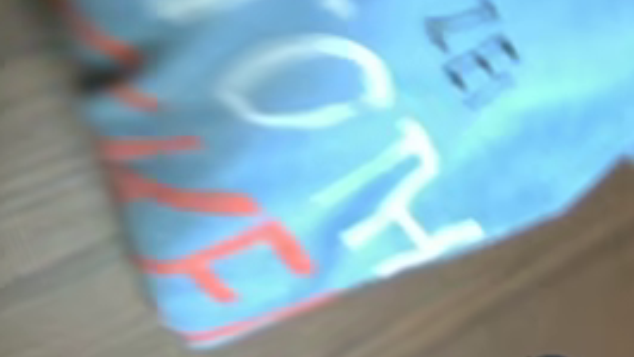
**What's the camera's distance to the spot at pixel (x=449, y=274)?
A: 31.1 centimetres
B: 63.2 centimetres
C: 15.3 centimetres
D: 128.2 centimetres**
A: 31.1 centimetres

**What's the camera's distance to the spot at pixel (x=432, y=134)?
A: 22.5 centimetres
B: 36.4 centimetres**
A: 22.5 centimetres

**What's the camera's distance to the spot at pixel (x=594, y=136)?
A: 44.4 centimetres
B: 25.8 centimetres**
B: 25.8 centimetres

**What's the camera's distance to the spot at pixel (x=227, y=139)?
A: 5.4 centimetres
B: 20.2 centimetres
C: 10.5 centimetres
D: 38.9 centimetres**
B: 20.2 centimetres

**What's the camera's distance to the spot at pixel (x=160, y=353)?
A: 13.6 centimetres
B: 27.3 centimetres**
B: 27.3 centimetres

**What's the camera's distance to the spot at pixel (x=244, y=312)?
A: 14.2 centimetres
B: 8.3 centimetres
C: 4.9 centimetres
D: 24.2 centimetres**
D: 24.2 centimetres

